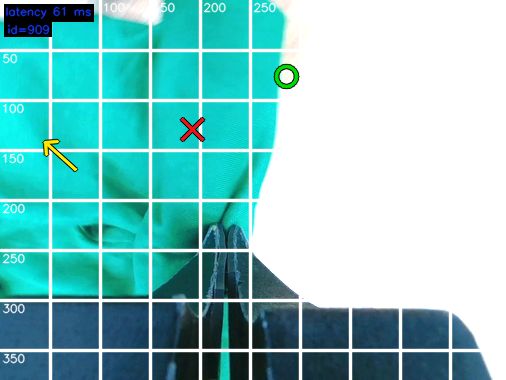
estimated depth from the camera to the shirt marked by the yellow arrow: 16.4 centimetres
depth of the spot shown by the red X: 15.8 centimetres
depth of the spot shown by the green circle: 17.6 centimetres
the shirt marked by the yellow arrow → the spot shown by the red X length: 7.6 centimetres
